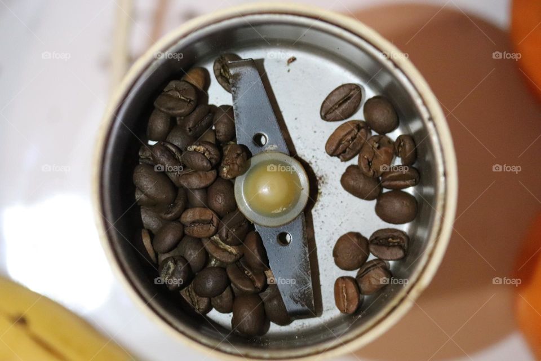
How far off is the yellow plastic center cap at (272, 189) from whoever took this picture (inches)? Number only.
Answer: 5.6
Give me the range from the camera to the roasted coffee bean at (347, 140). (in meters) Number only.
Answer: 0.154
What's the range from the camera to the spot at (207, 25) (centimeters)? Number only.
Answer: 13.7
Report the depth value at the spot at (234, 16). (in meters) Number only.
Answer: 0.136
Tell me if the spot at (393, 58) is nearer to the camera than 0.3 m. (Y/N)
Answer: Y
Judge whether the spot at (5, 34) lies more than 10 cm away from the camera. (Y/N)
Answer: Y
